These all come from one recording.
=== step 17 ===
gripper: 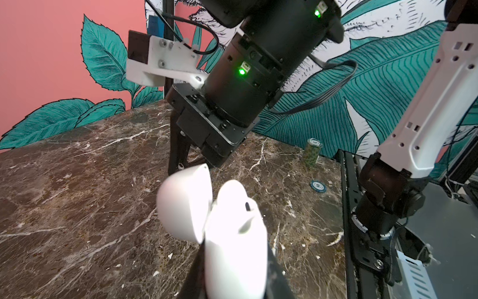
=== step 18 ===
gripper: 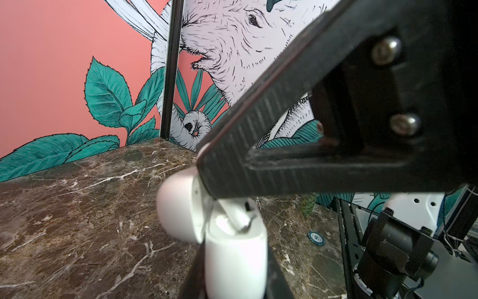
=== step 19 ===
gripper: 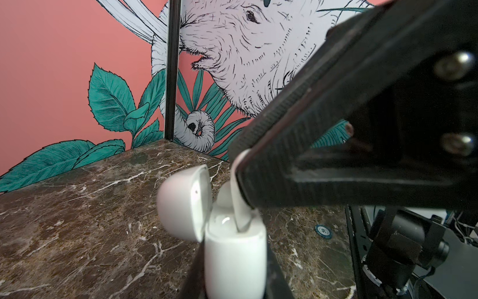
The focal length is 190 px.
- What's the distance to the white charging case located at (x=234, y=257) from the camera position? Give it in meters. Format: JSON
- {"value_m": 0.059}
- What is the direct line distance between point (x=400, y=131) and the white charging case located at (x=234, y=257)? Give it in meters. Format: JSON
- {"value_m": 0.072}
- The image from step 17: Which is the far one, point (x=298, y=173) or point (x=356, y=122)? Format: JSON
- {"value": "point (x=356, y=122)"}
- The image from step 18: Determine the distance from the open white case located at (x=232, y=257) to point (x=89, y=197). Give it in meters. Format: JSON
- {"value_m": 0.505}
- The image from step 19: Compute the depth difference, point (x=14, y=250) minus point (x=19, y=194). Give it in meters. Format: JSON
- {"value_m": -0.103}
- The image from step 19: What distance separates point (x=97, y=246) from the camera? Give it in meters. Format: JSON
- {"value_m": 0.348}
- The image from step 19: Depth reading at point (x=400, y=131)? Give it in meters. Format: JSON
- {"value_m": 0.073}
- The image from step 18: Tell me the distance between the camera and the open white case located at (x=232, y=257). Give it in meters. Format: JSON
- {"value_m": 0.059}
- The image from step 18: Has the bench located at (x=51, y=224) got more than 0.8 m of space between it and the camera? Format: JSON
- {"value": false}
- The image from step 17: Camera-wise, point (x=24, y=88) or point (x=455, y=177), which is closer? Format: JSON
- {"value": "point (x=24, y=88)"}
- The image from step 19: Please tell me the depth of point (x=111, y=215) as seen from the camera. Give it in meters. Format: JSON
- {"value_m": 0.416}
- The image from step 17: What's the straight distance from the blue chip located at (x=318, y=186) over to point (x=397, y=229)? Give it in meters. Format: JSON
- {"value_m": 0.166}
